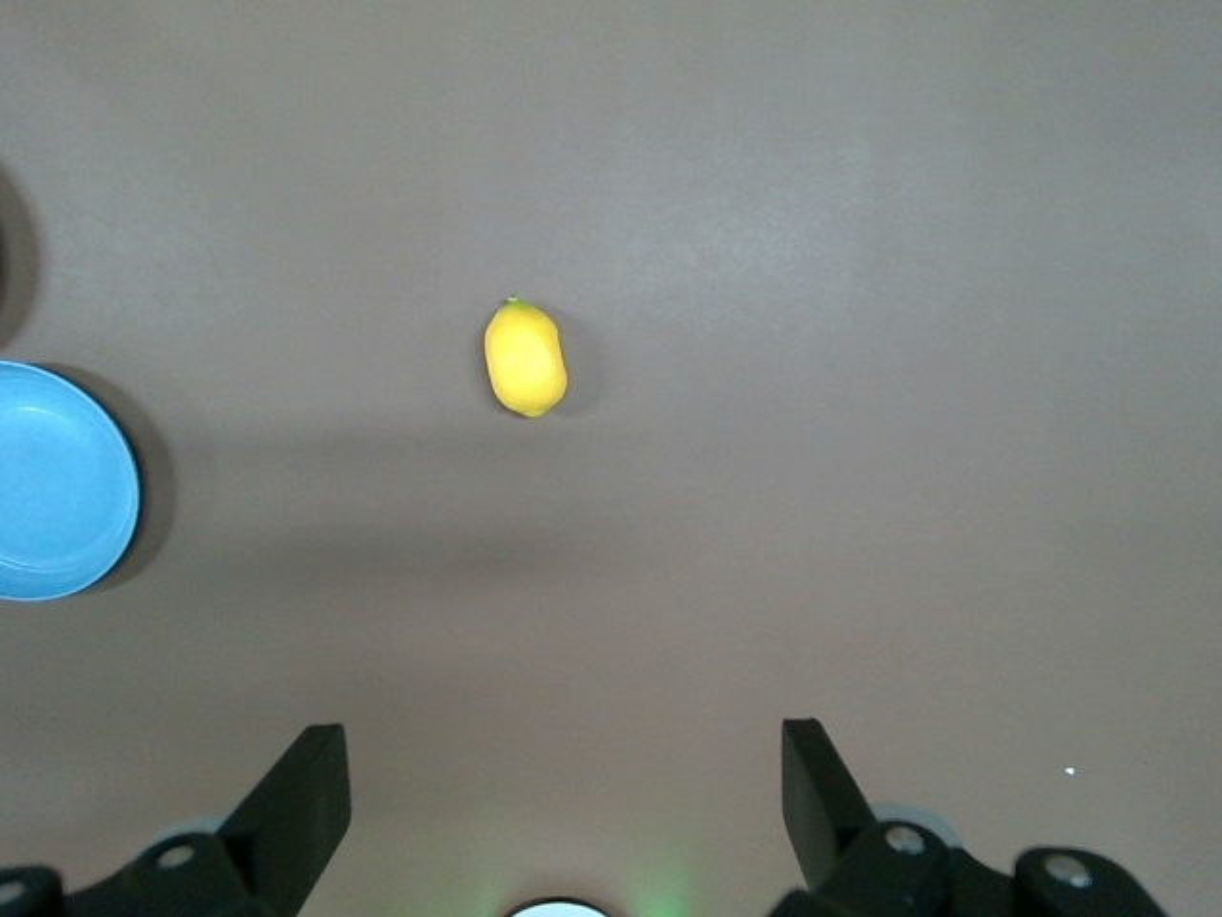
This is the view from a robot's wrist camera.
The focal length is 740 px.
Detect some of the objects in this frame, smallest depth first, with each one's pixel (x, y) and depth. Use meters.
1. yellow lemon: [526, 367], 0.537 m
2. blue plate: [69, 495], 0.608 m

